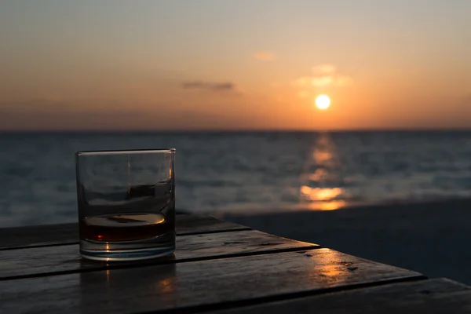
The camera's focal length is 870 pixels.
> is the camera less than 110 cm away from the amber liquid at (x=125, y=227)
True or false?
True.
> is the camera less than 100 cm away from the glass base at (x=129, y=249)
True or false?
True.
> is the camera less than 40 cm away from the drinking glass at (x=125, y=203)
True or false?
False.
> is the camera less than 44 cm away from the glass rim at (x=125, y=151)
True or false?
False.
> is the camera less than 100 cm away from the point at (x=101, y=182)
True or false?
True.
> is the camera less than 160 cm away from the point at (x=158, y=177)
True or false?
True.
